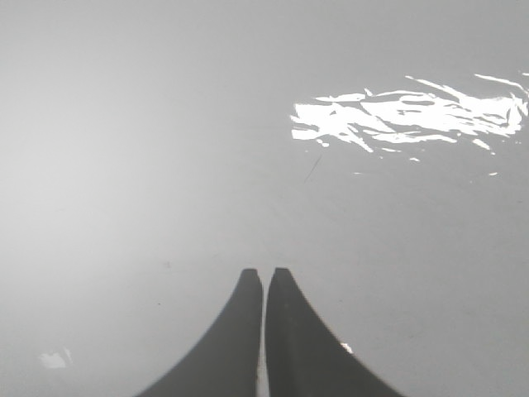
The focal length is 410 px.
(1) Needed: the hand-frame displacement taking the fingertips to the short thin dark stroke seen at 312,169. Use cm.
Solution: right: 2.6, then up: 0.4, then forward: 10.1
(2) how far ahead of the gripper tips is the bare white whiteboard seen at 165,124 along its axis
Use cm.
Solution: 12.1
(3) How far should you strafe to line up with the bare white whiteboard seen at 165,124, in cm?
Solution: left: 5.2
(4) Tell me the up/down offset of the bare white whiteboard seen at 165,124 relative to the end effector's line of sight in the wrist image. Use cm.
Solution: up: 2.3
